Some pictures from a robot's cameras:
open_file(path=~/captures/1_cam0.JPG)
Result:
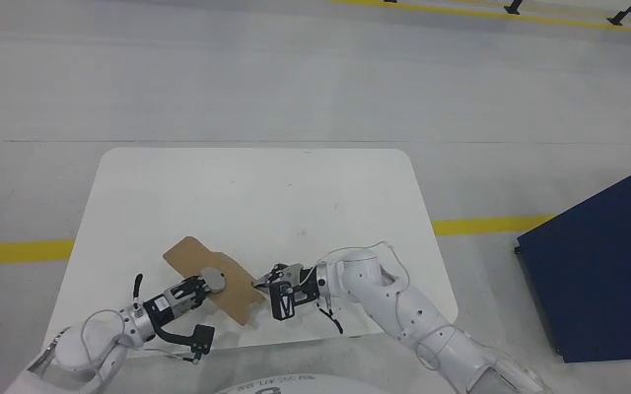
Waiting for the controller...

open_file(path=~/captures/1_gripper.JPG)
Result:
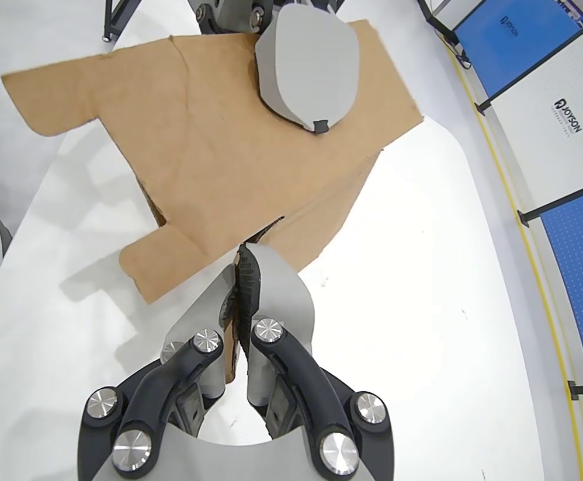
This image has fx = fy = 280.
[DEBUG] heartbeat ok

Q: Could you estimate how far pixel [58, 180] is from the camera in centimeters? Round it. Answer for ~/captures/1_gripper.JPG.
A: ~18 cm
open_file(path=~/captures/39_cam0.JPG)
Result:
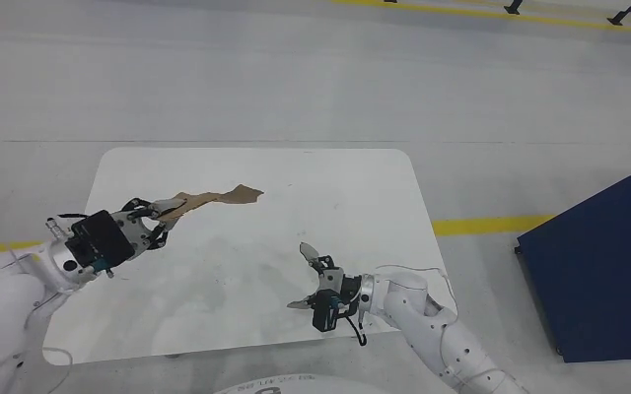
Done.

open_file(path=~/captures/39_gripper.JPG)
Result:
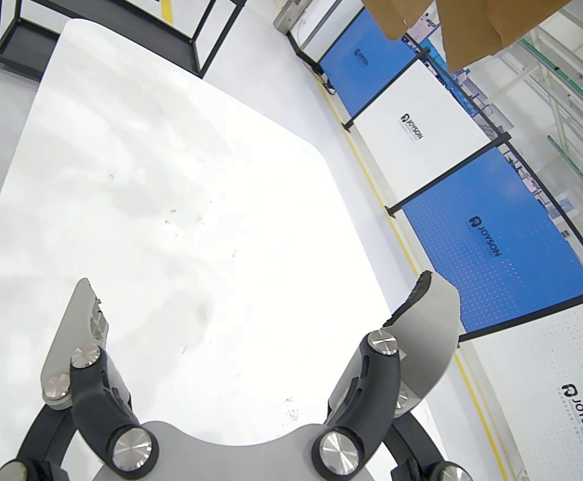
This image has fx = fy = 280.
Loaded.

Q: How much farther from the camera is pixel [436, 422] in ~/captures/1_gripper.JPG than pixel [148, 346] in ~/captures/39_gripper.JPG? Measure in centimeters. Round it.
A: 6 cm
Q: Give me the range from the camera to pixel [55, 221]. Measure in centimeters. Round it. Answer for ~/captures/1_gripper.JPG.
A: ~16 cm
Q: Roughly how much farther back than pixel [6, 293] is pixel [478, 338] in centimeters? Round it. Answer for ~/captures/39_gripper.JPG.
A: ~239 cm
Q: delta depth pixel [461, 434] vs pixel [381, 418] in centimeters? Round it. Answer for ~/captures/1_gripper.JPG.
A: ~22 cm
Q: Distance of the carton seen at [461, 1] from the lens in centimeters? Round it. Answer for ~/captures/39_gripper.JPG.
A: ~19 cm
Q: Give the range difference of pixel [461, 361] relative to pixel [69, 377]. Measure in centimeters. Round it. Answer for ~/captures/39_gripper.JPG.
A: ~242 cm
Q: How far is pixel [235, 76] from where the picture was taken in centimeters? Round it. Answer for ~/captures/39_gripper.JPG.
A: ~219 cm
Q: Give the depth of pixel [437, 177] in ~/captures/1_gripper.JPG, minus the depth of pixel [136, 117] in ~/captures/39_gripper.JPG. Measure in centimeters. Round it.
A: 13 cm
